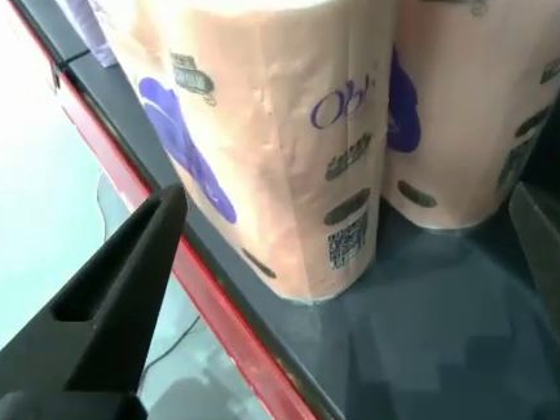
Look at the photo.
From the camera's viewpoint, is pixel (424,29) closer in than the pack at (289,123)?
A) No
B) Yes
A) No
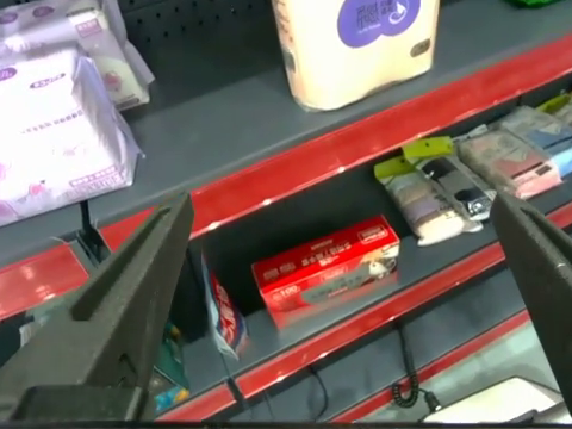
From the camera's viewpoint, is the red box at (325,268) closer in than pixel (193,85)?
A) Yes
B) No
B) No
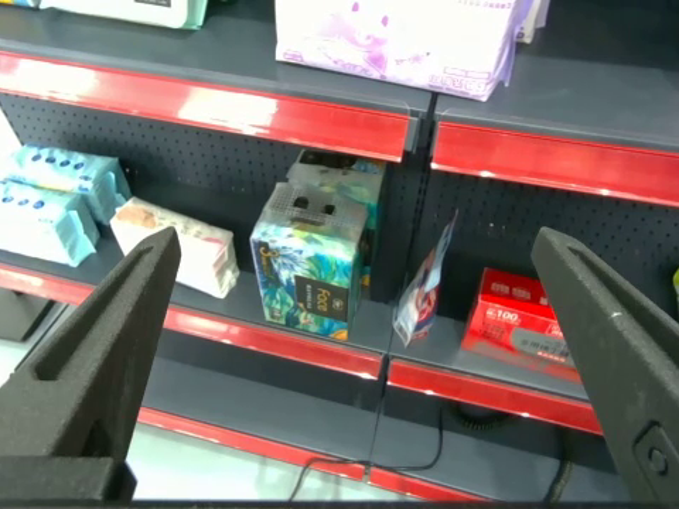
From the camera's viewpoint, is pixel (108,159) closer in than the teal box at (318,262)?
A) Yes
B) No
B) No
